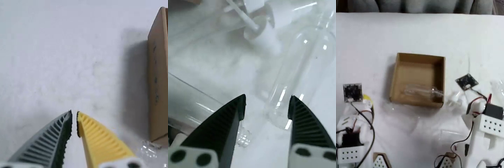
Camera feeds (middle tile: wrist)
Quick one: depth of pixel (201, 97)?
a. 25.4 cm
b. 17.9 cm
b. 17.9 cm
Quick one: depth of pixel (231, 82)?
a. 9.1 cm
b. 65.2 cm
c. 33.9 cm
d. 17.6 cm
d. 17.6 cm
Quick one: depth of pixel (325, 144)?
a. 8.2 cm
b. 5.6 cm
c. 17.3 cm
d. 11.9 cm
a. 8.2 cm
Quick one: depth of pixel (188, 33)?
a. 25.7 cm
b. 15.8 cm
b. 15.8 cm
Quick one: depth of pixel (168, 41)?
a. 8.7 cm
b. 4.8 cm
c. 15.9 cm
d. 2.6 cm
c. 15.9 cm
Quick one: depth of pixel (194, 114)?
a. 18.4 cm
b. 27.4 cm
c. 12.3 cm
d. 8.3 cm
a. 18.4 cm
